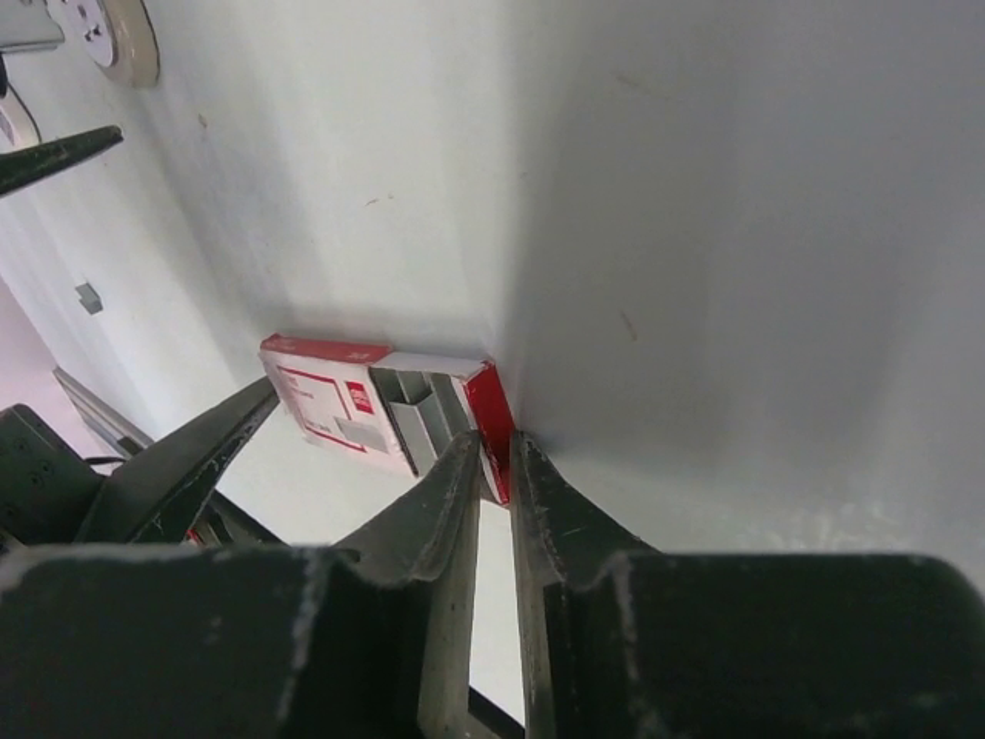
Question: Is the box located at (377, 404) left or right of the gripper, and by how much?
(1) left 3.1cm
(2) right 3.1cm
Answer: (1) left 3.1cm

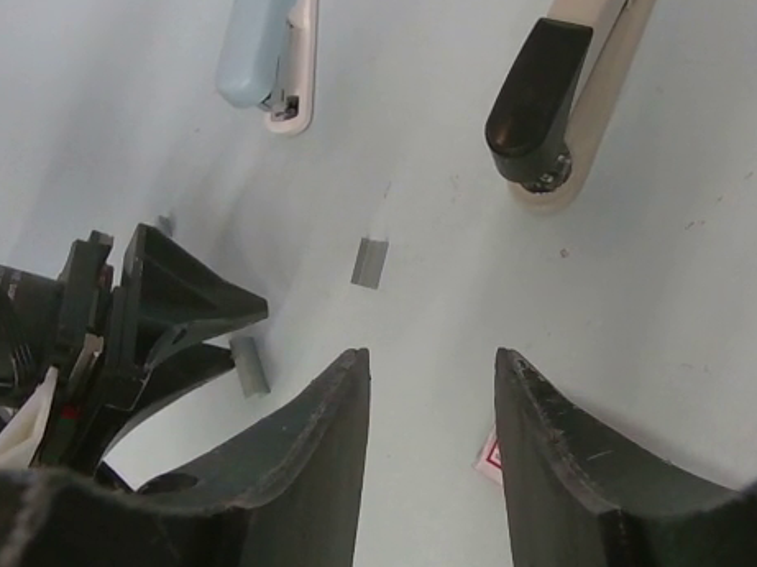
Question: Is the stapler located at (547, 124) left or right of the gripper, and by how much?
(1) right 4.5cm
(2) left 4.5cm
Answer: (1) right 4.5cm

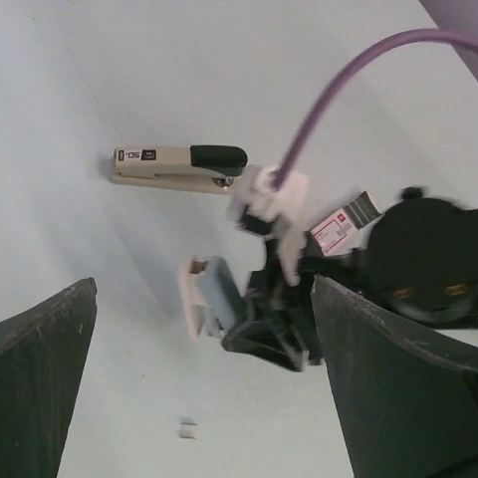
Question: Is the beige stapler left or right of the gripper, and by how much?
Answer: right 0.7cm

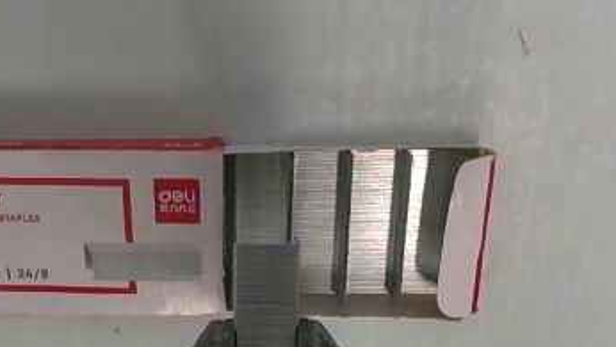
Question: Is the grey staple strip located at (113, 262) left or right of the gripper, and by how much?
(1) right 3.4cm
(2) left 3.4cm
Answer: (2) left 3.4cm

